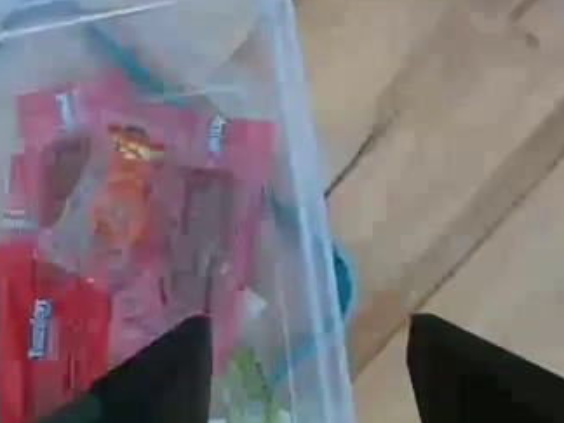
The point at column 28, row 209 is how far from the camera? Roughly is fine.
26 cm
Give me the depth of the point at column 517, row 303. Roughly is fine.
26 cm
From where the camera sits, does the point at column 96, row 336 lie nearer than the point at column 220, row 136?
yep
Quick sanity check: the point at column 140, row 251 more than 20 cm out from the camera?
yep
Can you tell how far the point at column 382, row 277 is from the camera? Roughly is fine.
27 cm
How far is the point at column 28, row 209 located from the point at column 96, row 336? Roughly is fine.
8 cm
What's the range from the camera to the point at column 458, row 53? Roughly is fine.
29 cm
